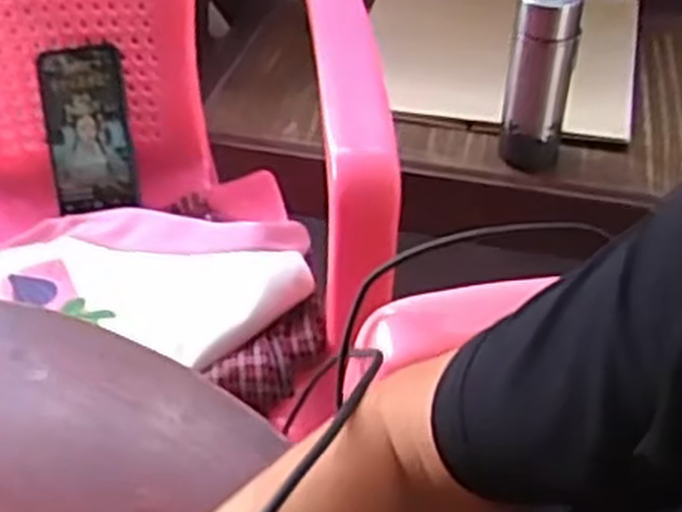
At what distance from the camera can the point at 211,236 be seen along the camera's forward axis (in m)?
0.75

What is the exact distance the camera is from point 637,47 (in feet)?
3.62

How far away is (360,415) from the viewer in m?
0.38

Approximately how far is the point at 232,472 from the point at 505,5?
87.5 cm

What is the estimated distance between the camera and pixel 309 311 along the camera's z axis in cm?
70.7

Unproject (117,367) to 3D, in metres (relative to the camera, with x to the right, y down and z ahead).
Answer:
(-0.130, 0.065, 0.543)

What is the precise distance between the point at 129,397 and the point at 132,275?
9.32 inches

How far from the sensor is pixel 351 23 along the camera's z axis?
68.6cm

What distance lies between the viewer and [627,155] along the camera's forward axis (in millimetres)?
946

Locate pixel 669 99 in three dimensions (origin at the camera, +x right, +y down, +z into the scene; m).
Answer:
(0.364, -0.174, 1.046)

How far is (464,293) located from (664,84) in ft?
2.12

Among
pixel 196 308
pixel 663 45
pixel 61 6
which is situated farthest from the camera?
pixel 663 45

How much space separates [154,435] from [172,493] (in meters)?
0.04

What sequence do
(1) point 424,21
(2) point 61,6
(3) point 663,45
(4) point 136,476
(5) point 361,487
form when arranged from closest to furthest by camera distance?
(5) point 361,487, (4) point 136,476, (2) point 61,6, (3) point 663,45, (1) point 424,21

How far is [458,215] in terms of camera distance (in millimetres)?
946

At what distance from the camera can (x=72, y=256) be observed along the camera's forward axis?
2.557 ft

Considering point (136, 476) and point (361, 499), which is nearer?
point (361, 499)

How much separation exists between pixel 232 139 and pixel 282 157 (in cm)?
5.6

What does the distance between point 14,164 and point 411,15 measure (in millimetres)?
556

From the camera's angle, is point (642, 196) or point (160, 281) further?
point (642, 196)

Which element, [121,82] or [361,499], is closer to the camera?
[361,499]

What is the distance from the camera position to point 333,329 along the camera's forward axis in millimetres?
671

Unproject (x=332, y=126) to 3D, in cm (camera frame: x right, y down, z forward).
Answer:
(-0.6, -8.9, 64.9)
